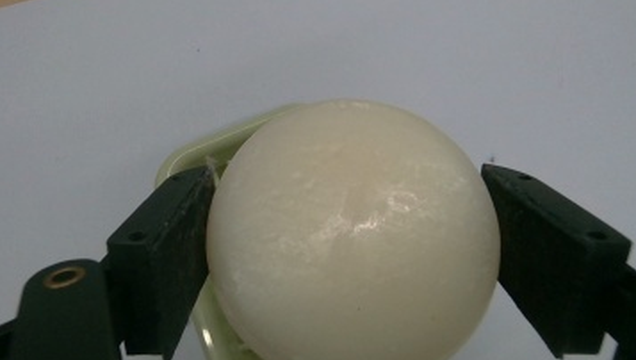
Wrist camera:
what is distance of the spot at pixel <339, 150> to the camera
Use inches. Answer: 3.1 inches from the camera.
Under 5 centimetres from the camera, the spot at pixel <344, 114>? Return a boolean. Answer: false
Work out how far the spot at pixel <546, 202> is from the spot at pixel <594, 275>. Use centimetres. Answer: Around 1.7 centimetres.
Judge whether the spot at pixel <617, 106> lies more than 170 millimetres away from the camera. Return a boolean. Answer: true
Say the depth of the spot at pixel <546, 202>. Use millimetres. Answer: Maybe 79 millimetres.
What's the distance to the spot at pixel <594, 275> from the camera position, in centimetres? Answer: The spot at pixel <594, 275> sits about 6.7 centimetres away.
